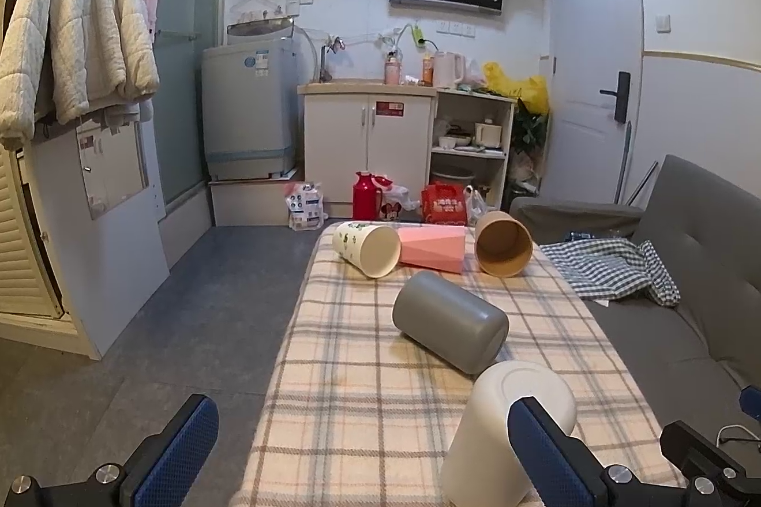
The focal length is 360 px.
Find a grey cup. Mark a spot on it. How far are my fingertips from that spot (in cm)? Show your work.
Where the fingertips would meet: at (361, 390), depth ≈ 13.1 cm
Grey cup: at (450, 322), depth ≈ 31.7 cm
Forward = object depth - fingertip depth = 31.7 - 13.1 = 18.6 cm
Right of the fingertips ≈ 8.1 cm
Down from the fingertips ≈ -1.3 cm
Straight-line distance = √(forward² + right² + down²) = √(18.6² + 8.1² + (-1.3)²) = 20.3 cm
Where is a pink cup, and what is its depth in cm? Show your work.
Location: (433, 248)
Edges: (401, 244), (466, 250)
Apparent span = √((466 - 401)² + (250 - 244)²) = 65 px
True span ≈ 9.1 cm
Distance from the camera = focal length × true span / apparent span = 360 × 9.1 / 65 = 50.4 cm
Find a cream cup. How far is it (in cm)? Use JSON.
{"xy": [367, 248], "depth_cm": 45.8}
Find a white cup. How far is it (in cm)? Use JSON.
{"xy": [487, 447], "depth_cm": 17.8}
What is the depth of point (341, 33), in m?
1.780
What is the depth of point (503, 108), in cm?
181.0
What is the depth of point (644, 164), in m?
1.051
